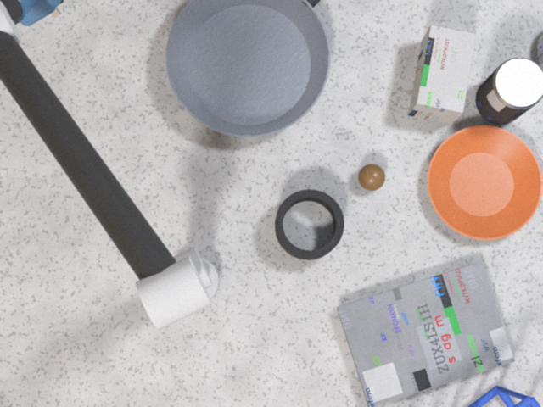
**what's the real distance the spot at <164, 308> to the spot at <391, 331>
In feet, please.**
1.6 feet

**For this image, determine the depth of the plate @ <484, 182>. In feet, please.**
4.2 feet

**the depth at the can @ <510, 91> in feet?**
3.9 feet

**In terms of distance from the camera, does the spot at <164, 308> exceed the spot at <513, 47>? Write 1 for yes and 0 for no.**
0

